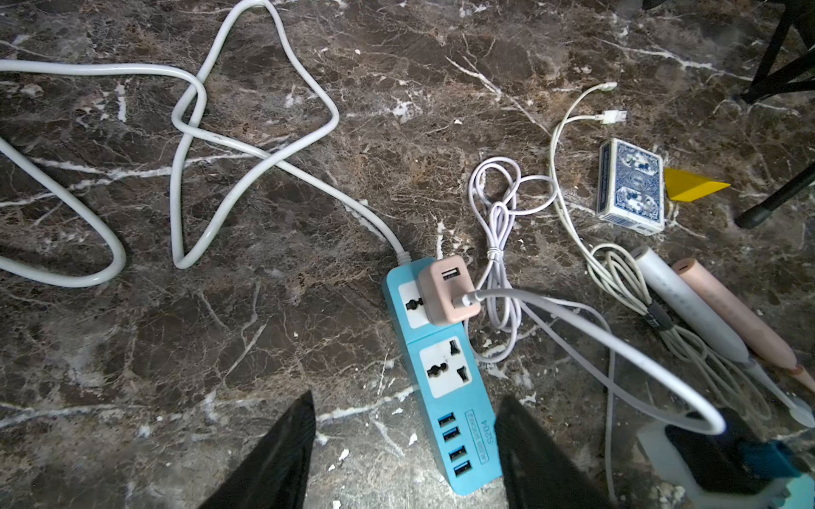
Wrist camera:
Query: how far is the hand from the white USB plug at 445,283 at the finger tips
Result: 10.1 cm
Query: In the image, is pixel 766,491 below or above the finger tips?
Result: below
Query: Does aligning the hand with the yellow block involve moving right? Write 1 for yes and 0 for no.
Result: 1
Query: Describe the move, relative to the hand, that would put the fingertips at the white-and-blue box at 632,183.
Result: right: 25.6 cm; up: 0.5 cm; forward: 24.7 cm
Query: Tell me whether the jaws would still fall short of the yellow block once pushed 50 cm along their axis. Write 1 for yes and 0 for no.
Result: 0
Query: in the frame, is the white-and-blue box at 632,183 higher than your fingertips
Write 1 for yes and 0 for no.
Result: 1
